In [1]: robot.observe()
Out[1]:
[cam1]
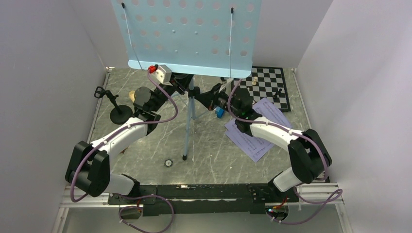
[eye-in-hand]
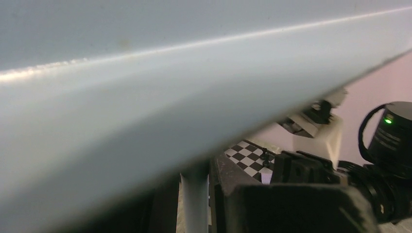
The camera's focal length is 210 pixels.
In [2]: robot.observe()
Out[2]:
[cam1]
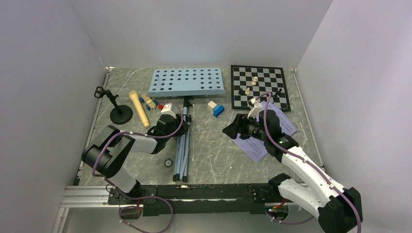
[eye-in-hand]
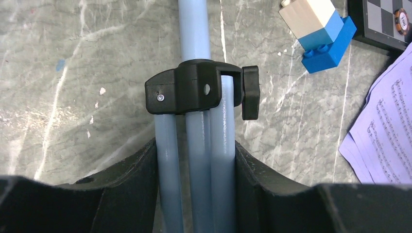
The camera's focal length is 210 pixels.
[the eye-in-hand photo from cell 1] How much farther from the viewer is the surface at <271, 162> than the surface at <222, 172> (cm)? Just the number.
58.9

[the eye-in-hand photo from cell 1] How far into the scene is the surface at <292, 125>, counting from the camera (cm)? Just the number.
20.7

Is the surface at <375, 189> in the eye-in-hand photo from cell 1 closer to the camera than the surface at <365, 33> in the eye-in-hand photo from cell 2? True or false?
true

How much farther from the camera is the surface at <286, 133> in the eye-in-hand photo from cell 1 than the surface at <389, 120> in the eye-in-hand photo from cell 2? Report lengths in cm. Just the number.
46.9

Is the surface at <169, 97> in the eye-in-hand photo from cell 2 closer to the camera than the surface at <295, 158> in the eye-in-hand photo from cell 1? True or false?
true

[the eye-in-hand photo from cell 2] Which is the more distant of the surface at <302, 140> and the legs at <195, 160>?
surface at <302, 140>

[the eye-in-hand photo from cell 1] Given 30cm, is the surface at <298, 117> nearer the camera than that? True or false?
true

